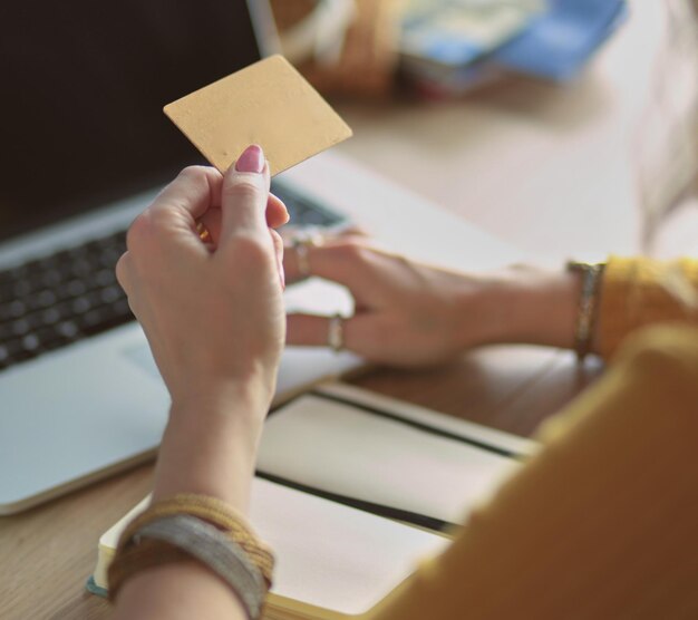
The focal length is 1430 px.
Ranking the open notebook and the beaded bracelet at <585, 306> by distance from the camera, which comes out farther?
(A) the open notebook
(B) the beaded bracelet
(B)
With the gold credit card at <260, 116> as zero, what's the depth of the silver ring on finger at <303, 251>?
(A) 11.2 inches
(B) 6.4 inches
(B)
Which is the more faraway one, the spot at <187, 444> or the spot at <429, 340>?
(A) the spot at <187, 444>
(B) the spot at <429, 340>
(B)
